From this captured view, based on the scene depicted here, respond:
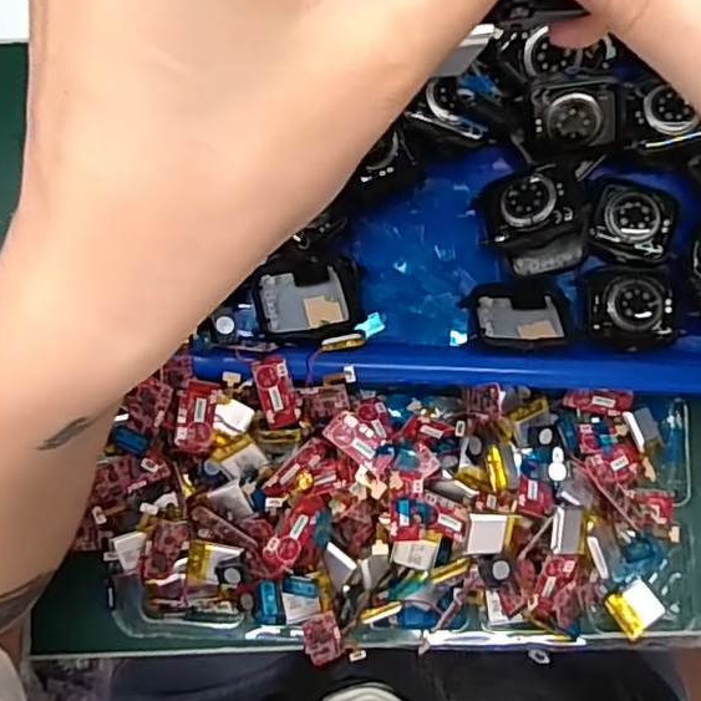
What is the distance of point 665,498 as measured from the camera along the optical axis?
310mm

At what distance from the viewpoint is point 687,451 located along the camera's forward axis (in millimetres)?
318

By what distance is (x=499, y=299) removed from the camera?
32.0 cm

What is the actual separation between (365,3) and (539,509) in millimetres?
229

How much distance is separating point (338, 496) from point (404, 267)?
0.354 ft

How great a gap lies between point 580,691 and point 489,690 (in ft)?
0.181

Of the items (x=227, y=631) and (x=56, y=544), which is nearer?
(x=56, y=544)

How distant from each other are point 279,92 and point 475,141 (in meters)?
0.214

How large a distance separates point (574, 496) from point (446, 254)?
122mm

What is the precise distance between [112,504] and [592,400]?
0.212 meters

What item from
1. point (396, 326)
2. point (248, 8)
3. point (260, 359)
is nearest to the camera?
point (248, 8)

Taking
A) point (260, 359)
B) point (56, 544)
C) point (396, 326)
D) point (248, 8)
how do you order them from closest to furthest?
point (248, 8)
point (56, 544)
point (260, 359)
point (396, 326)

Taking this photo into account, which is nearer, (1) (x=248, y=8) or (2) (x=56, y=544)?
(1) (x=248, y=8)

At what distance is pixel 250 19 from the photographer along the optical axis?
109 mm

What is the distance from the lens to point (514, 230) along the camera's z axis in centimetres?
30.7

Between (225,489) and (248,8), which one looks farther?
(225,489)

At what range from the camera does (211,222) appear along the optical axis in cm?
12.2

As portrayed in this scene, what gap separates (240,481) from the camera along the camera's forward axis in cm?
28.7

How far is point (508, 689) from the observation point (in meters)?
0.402

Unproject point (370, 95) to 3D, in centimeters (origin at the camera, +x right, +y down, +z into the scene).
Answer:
(0.3, -4.5, 12.3)

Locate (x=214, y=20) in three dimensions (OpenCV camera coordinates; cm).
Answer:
(-2.0, -5.0, 10.6)

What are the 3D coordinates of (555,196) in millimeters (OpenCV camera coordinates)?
(88, -66, 302)

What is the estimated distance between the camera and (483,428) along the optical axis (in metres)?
0.310
